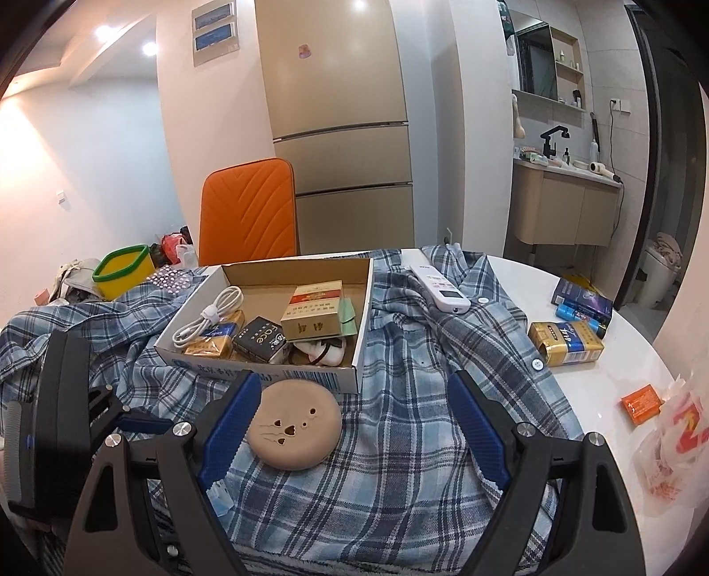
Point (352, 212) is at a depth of 106 centimeters.
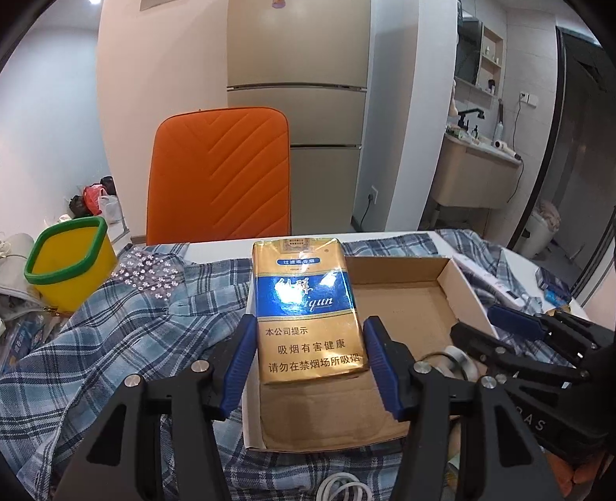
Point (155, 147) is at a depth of 45 centimeters.
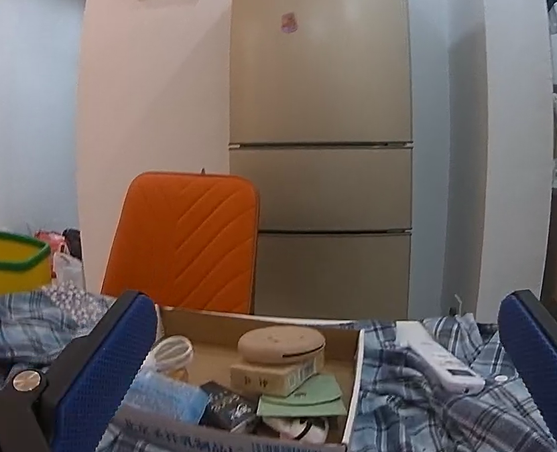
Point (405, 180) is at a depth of 110 centimeters.
